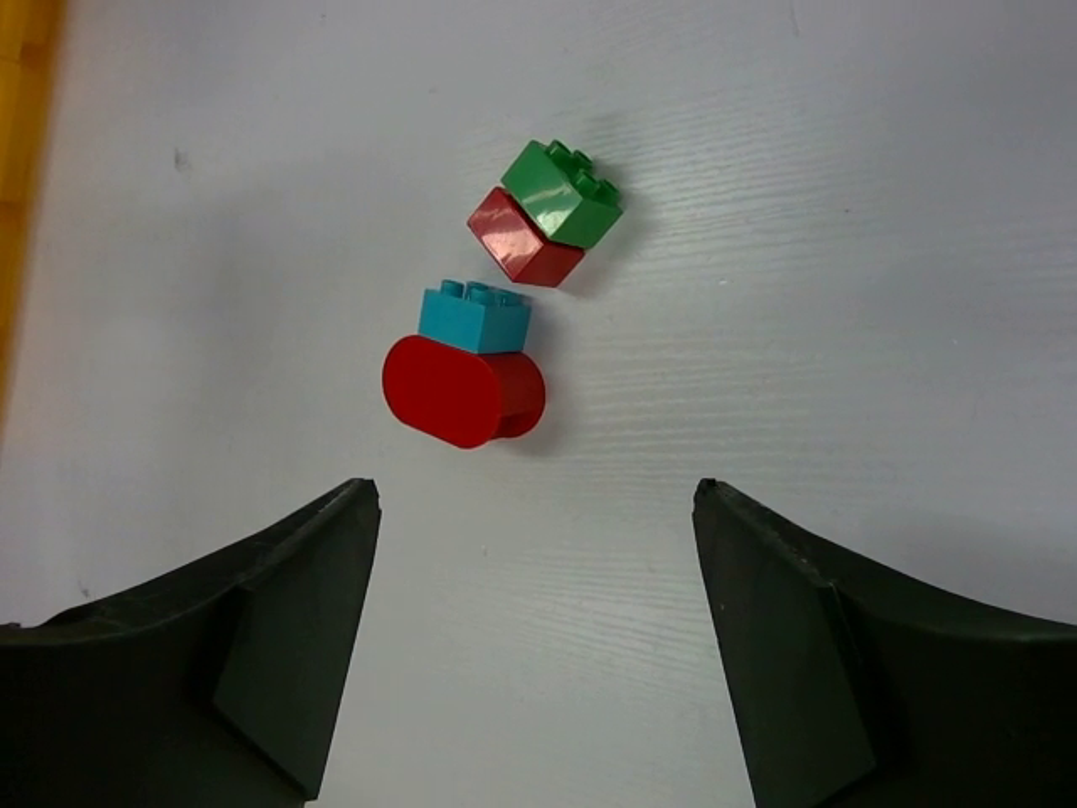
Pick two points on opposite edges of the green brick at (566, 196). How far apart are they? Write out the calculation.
Real size ≈ 4.2 cm
Opposite edges: (524, 149), (602, 236)
Size in the image = √((602 − 524)² + (236 − 149)²) = 117 px
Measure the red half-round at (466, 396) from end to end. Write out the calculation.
Real size ≈ 6.9 cm
Opposite edges: (382, 381), (543, 410)
Size in the image = √((543 − 382)² + (410 − 381)²) = 164 px
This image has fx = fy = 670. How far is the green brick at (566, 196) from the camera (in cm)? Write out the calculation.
Depth = focal length × real size ÷ size in the image = 670 × 4.2 ÷ 117 = 24.1 cm
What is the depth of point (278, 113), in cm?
34.8
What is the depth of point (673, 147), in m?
0.235
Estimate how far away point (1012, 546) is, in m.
0.191
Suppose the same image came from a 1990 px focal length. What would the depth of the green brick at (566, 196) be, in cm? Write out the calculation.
Depth = focal length × real size ÷ size in the image = 1990 × 4.2 ÷ 117 = 71.4 cm
